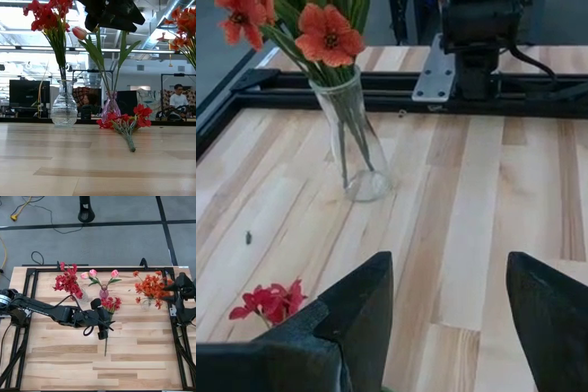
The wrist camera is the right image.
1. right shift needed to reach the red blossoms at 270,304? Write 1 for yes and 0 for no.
0
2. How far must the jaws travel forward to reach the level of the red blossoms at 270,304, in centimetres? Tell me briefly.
The approach-axis offset between the TCP and the red blossoms at 270,304 is 16.4 centimetres.
